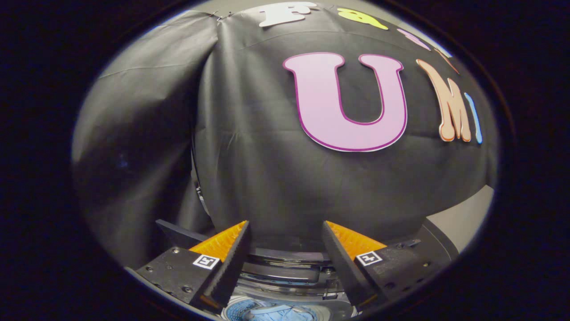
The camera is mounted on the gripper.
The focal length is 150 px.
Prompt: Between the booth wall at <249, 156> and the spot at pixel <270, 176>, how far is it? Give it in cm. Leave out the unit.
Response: 7.8

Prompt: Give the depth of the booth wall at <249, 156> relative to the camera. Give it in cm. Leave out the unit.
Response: 35.0

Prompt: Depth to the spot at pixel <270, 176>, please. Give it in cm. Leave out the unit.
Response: 35.1

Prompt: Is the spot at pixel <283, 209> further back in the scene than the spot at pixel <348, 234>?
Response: yes

